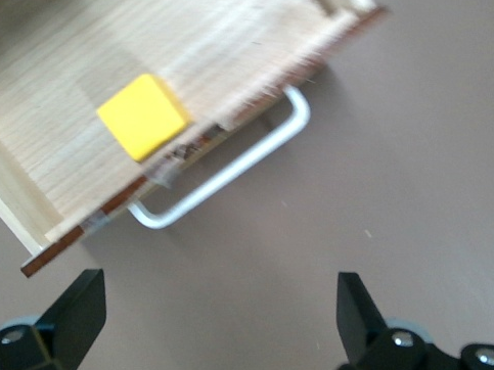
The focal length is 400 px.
- Required end-effector translation to the handle at (290,128), in centimeters?
= 4 right, 5 up and 16 forward
- What distance lies between the yellow block at (144,114) and the tips of the gripper, in centimeters? Digits only.
= 17
